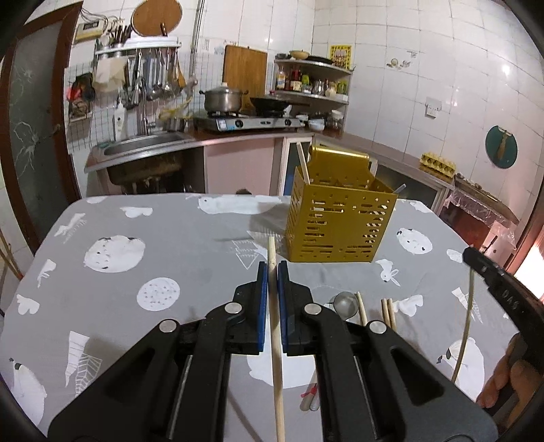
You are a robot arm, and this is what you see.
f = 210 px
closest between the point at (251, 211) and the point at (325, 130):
The point at (251, 211)
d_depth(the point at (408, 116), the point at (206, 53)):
0.21m
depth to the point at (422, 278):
0.30m
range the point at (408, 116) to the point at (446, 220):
0.93m
